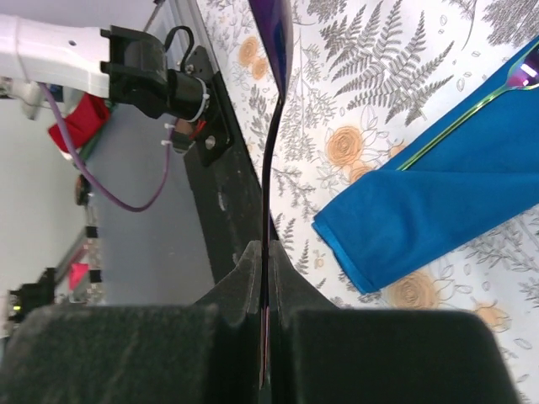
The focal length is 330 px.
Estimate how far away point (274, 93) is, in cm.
39.6
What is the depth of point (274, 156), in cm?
38.6
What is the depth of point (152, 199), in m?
0.577
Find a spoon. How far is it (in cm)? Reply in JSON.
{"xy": [523, 76], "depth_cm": 21.5}
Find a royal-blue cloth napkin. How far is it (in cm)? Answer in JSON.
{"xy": [396, 220], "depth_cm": 25.7}
